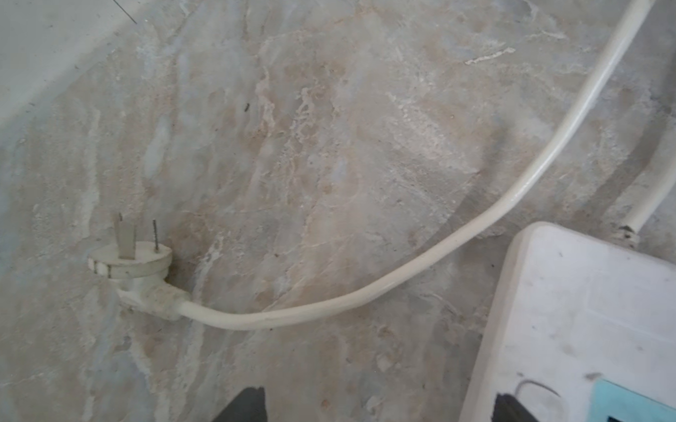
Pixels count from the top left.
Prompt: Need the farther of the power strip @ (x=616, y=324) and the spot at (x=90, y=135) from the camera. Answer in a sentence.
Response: It's the spot at (x=90, y=135).

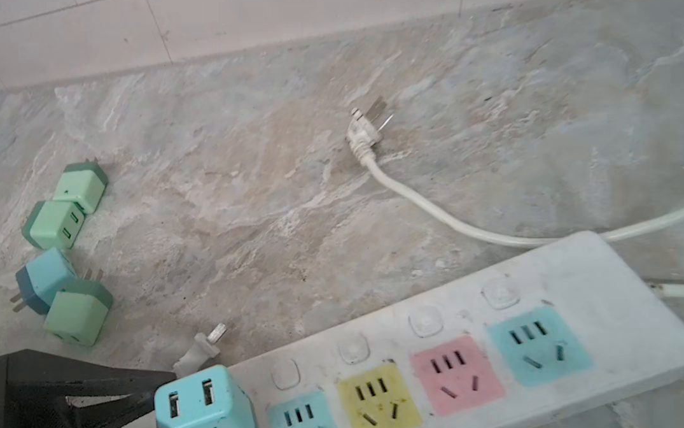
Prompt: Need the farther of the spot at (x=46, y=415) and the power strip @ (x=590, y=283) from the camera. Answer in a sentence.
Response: It's the power strip @ (x=590, y=283).

